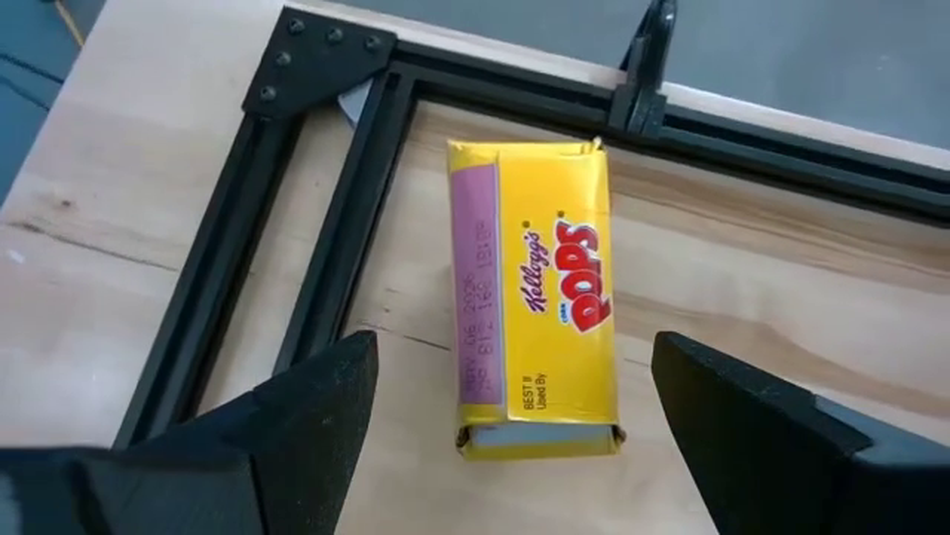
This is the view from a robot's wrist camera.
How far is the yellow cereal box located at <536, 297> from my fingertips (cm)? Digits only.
1.4
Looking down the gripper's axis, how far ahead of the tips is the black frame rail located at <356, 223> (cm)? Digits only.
12.9
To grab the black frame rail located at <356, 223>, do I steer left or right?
left
